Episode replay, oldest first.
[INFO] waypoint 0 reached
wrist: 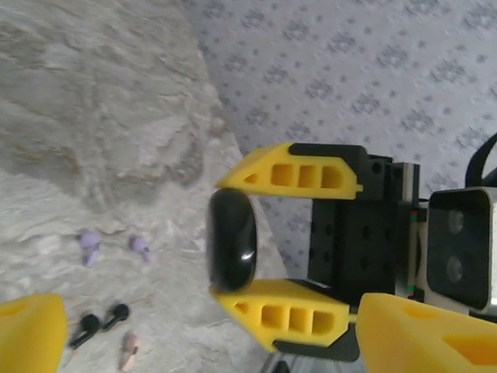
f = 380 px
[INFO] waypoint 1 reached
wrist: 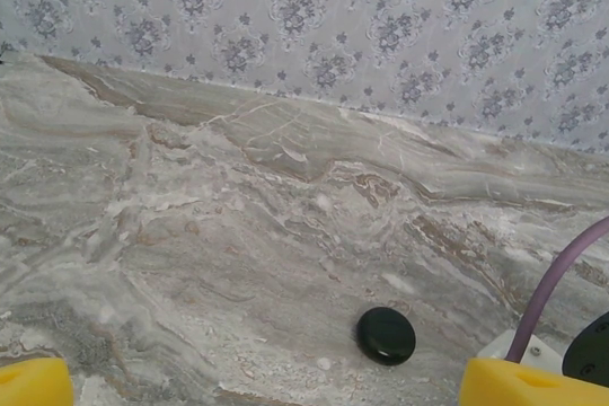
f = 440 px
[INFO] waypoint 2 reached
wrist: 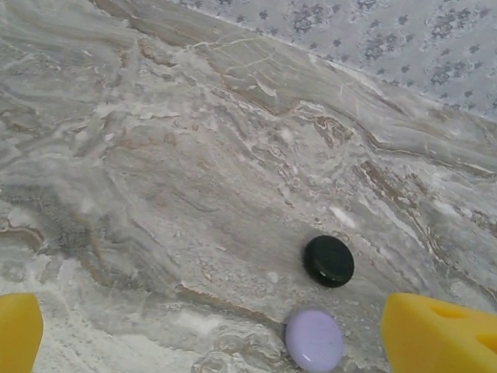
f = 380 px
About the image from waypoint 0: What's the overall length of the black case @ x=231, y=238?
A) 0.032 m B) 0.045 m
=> B
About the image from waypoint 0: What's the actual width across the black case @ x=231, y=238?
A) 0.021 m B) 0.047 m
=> A
